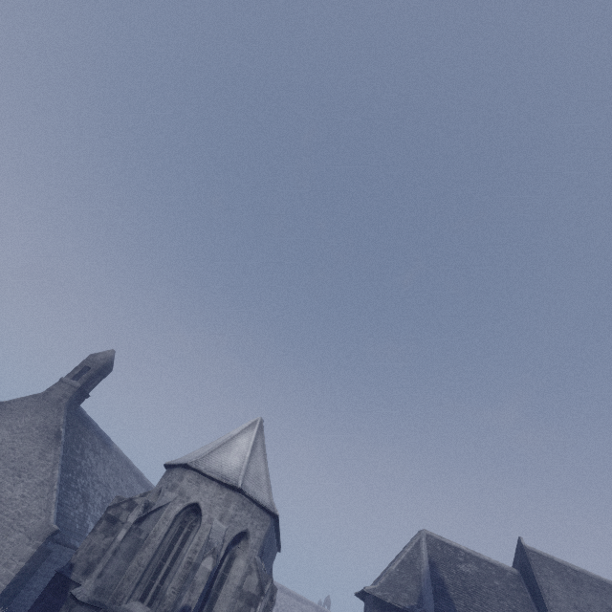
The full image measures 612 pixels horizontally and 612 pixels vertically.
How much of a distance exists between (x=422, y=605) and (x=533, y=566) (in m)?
8.25

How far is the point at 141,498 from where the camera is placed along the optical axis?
15.3m

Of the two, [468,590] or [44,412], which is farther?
[44,412]

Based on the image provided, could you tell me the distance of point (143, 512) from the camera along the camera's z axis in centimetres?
1284

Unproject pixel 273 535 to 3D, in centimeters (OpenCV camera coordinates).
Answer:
(-185, 1288, 1720)

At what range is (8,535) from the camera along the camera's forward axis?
15086 millimetres

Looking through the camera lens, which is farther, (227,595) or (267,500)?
(267,500)

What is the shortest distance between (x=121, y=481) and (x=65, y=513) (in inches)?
410

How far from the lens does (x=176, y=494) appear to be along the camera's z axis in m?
14.0

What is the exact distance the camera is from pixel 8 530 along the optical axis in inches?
599

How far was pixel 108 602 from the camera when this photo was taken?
1134 cm

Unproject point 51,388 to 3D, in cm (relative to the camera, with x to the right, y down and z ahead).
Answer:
(-1765, 573, 2119)

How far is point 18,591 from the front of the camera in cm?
1440

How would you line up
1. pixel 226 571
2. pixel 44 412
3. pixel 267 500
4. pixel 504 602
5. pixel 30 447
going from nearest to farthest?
pixel 226 571 → pixel 267 500 → pixel 504 602 → pixel 30 447 → pixel 44 412

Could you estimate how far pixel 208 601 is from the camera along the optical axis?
12.6 m

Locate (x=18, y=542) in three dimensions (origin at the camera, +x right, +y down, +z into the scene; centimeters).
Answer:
(-1395, 1149, 1485)

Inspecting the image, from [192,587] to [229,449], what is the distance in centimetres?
592

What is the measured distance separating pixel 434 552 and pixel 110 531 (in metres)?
18.4

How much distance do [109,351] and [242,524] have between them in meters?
17.4

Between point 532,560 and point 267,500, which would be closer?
point 267,500

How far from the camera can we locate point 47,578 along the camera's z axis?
53.3ft

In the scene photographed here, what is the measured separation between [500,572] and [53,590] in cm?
2366

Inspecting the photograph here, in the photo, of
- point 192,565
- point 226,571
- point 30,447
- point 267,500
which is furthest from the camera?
point 30,447
